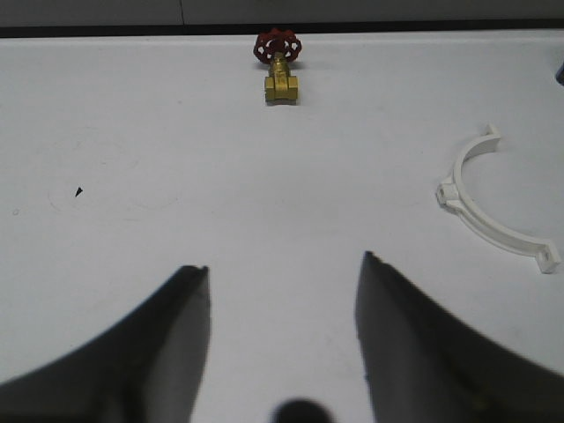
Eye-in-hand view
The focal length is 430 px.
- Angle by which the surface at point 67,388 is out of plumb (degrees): 40
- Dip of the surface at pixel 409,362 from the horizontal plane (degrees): 83
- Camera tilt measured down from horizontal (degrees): 56
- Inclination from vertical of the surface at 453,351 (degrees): 45
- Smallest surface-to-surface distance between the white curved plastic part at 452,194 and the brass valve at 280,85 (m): 0.168
